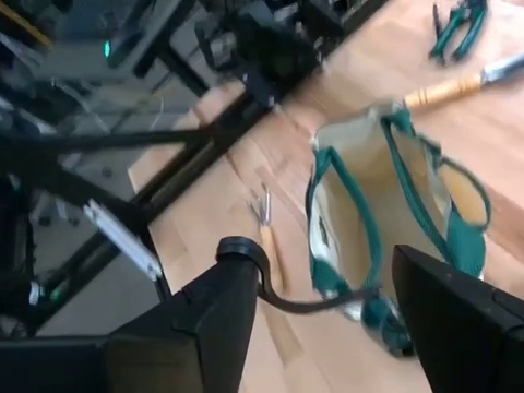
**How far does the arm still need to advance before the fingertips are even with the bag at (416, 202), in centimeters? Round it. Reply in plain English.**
15cm or so.

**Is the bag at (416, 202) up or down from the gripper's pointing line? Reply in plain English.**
It's down.

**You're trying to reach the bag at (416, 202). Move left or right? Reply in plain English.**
Hmm, right.

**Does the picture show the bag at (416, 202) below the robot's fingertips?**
No.

